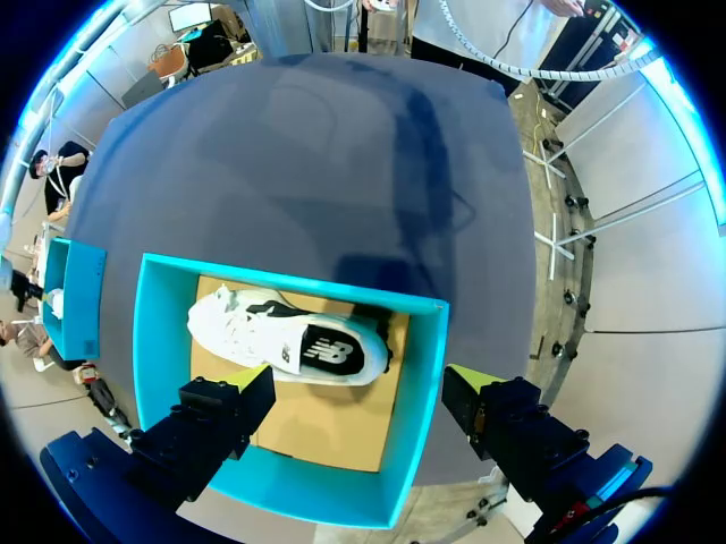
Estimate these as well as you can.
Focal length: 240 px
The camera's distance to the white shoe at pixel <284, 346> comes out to 23.6 cm.
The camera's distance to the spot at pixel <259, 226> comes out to 36.7 cm.
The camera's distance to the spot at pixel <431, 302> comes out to 21.2 cm.
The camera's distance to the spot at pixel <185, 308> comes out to 32.0 cm.
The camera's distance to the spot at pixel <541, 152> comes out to 123.6 cm.
